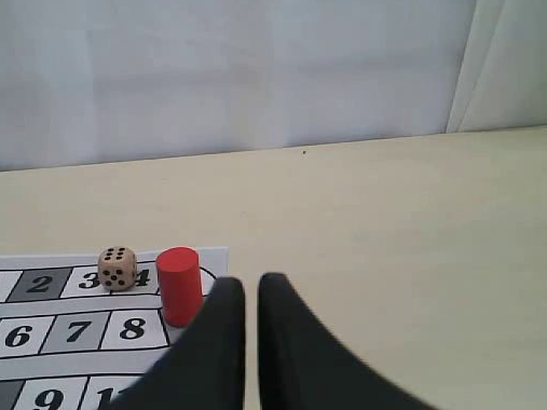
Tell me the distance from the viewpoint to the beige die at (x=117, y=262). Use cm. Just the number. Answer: 46.1
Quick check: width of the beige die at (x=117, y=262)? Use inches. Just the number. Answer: 1.3
